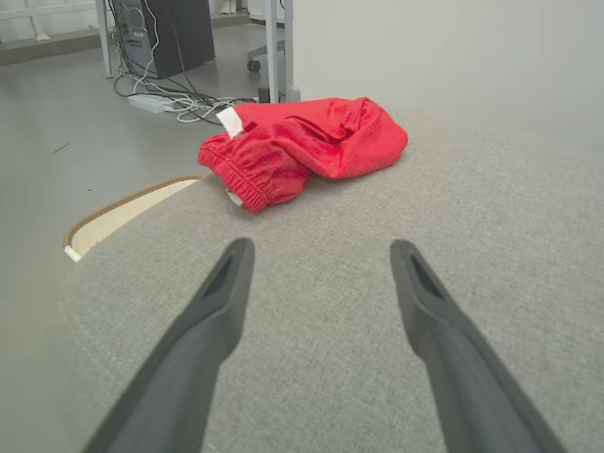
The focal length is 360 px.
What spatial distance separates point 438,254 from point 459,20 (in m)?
0.639

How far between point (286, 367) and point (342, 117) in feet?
0.782

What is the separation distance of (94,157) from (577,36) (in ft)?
4.723

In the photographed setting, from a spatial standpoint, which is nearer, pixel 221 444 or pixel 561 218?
pixel 221 444

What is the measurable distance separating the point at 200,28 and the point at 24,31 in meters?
1.073

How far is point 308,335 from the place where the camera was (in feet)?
0.663

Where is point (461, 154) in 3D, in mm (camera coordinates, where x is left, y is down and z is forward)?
(-157, -71, 340)

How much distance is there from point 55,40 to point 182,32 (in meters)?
0.911

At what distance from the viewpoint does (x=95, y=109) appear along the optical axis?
168.0 centimetres

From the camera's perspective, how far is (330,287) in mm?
224

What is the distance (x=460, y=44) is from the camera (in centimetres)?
68.3

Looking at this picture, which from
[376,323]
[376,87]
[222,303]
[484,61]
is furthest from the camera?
[376,87]

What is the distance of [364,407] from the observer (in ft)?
0.563

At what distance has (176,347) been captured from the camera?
2.80 inches

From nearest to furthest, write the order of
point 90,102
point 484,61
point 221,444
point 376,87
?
point 221,444 → point 484,61 → point 376,87 → point 90,102

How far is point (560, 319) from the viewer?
0.614 ft

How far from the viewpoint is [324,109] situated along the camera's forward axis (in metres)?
0.346

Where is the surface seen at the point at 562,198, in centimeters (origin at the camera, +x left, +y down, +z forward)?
(-21.3, -2.3, 27.3)

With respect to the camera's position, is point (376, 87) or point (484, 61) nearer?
point (484, 61)

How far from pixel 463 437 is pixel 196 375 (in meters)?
0.050

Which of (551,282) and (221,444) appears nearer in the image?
(221,444)

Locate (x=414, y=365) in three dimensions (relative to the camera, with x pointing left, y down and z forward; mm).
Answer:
(-58, 73, 181)

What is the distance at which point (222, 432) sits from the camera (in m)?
0.171
